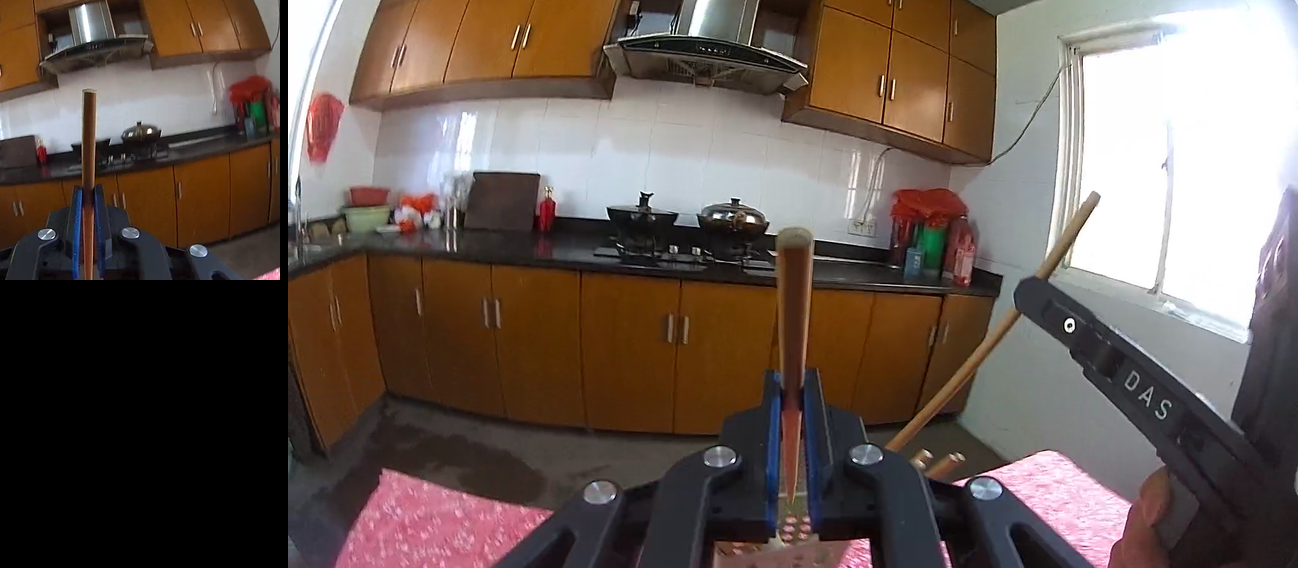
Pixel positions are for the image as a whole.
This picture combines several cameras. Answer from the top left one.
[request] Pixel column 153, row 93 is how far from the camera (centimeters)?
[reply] Somewhere near 200.9 centimeters.
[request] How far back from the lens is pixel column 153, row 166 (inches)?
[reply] Roughly 57.0 inches from the viewpoint.
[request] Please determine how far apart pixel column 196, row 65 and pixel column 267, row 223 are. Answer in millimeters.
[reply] Close to 1575 millimeters.
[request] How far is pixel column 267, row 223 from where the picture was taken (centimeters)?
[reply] Depth: 154.5 centimeters.
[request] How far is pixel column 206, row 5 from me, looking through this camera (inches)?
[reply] Estimated at 62.7 inches.
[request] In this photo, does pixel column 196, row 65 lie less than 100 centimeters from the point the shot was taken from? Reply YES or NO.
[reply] NO.
